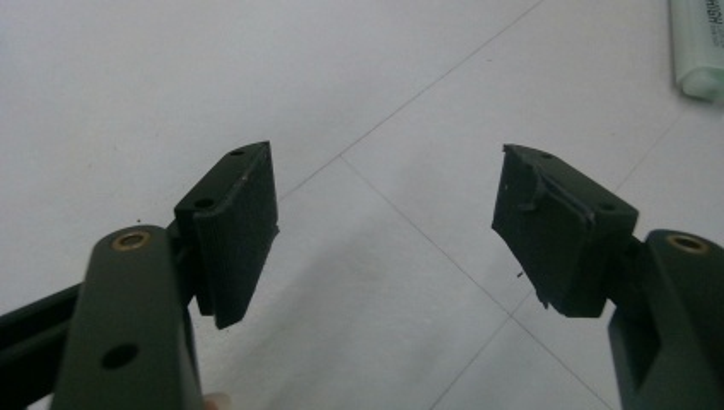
Can you tell me which is farther away, point (702,188) or point (607,19)?
a) point (702,188)
b) point (607,19)
b)
Can you tell me which is farther away, point (301,82) or point (332,200)?
a) point (301,82)
b) point (332,200)
a)
Tell me the distance from the viewpoint to point (270,81).
a) 18.1 centimeters
b) 9.7 centimeters
a)
Looking at this photo, what's the depth of point (569,154)?
a) 15.9 centimeters
b) 11.2 centimeters
a)
